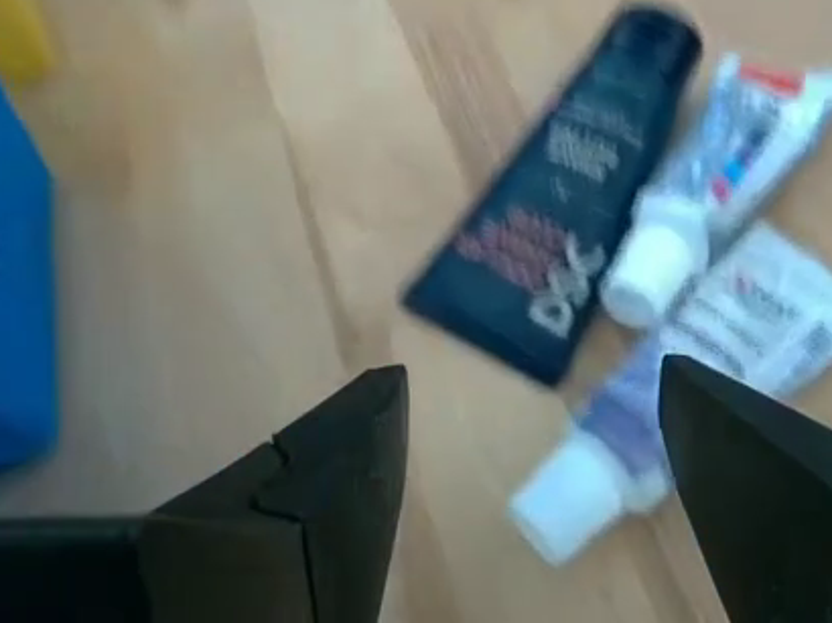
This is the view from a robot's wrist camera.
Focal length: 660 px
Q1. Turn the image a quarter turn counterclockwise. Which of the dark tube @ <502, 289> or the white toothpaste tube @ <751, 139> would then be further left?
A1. The white toothpaste tube

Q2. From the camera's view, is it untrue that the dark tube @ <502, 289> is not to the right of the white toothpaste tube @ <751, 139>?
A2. No

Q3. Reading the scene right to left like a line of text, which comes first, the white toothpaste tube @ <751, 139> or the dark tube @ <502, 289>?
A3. The white toothpaste tube

